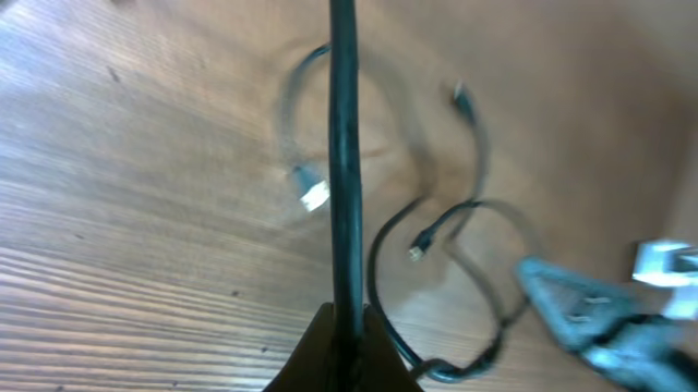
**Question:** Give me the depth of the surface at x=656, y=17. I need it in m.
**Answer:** The surface at x=656, y=17 appears at a camera distance of 0.501 m.

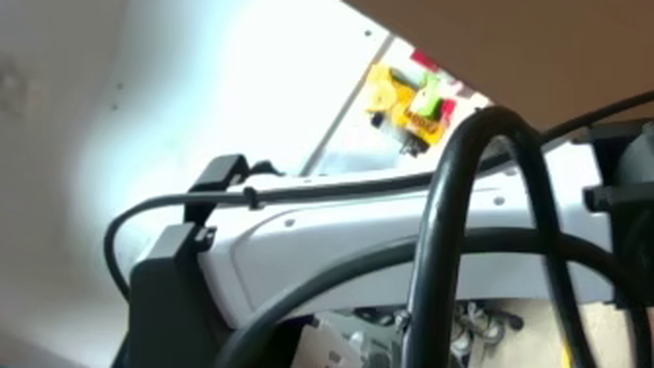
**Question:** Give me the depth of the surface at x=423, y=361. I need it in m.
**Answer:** The surface at x=423, y=361 appears at a camera distance of 0.082 m.

